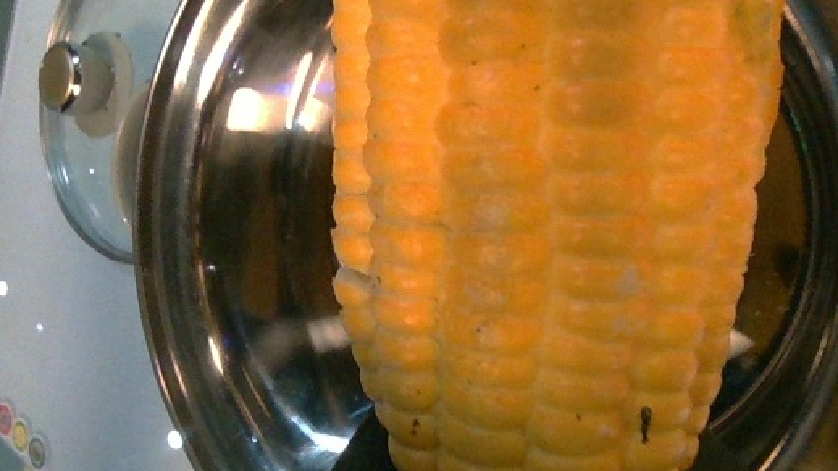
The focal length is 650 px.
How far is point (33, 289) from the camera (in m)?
0.520
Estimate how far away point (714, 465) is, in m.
0.068
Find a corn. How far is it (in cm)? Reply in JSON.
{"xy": [556, 113], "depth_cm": 5.9}
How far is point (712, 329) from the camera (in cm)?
6.5
